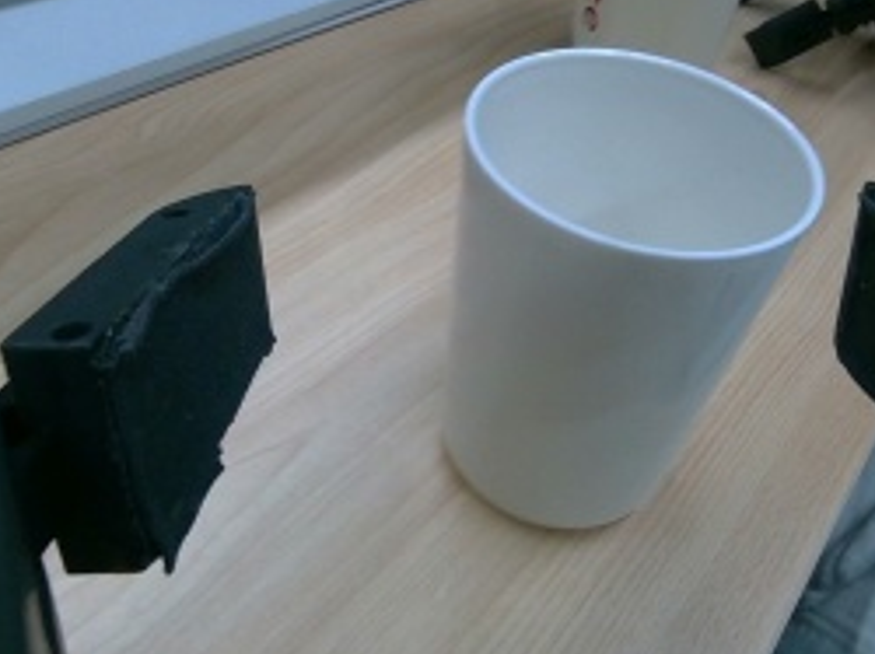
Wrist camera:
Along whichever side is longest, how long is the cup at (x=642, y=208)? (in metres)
0.116 m
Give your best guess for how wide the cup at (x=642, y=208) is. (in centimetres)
6.1 cm
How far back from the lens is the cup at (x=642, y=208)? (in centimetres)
19.7 cm
